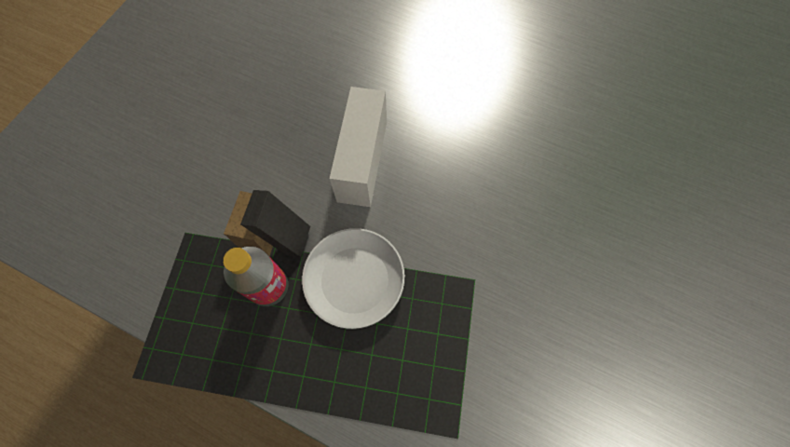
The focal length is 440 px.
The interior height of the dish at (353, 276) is 2.2 cm.
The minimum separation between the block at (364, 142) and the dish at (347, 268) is 4.9 cm.
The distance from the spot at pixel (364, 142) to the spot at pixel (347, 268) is 19.3 cm.
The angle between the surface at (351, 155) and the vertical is 90 deg.
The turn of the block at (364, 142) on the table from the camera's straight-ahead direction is 10 deg.
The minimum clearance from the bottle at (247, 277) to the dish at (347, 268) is 2.6 cm.
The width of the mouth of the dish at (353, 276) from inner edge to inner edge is 14.5 cm.
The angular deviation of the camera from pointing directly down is 21 deg.
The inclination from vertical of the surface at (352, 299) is 90 deg.
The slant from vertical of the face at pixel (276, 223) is 18 deg.
